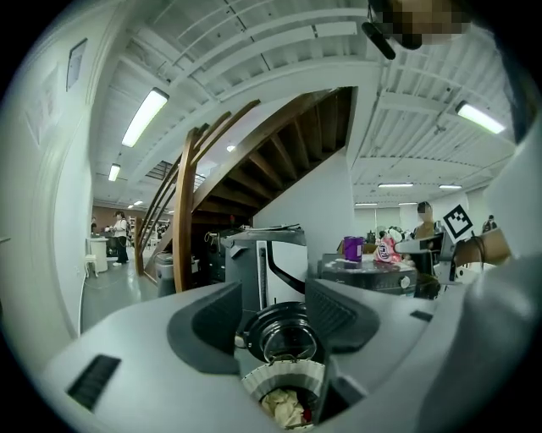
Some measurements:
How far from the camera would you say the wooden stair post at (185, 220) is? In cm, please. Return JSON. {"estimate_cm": 122.4}
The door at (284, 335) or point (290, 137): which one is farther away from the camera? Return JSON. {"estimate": "point (290, 137)"}
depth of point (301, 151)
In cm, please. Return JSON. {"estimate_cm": 153.1}
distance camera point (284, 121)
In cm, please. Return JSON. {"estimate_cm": 95.5}
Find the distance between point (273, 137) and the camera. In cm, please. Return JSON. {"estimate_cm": 108.6}
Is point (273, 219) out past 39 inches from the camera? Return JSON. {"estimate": true}
